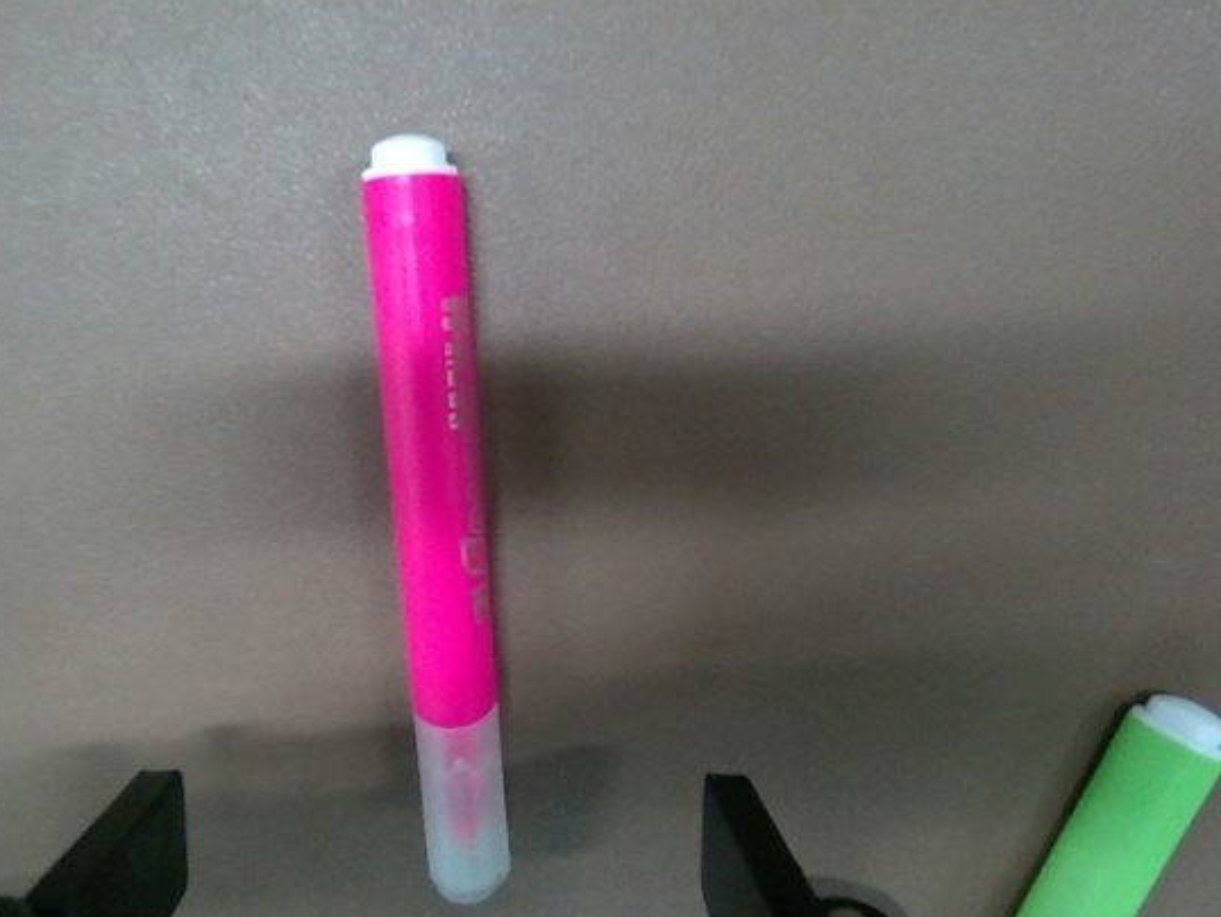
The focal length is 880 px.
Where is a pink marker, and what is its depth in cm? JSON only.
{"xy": [411, 180], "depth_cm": 13.0}
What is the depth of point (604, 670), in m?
0.162
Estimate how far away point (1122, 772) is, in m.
0.161
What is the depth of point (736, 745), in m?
0.167
